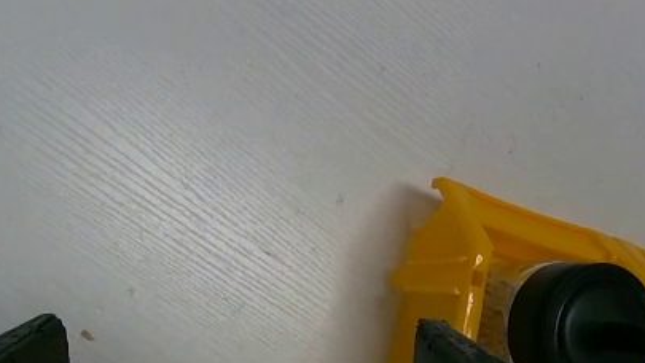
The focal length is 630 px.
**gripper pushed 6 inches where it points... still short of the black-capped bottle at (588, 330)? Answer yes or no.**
no

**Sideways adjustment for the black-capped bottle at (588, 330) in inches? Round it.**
6 inches to the right

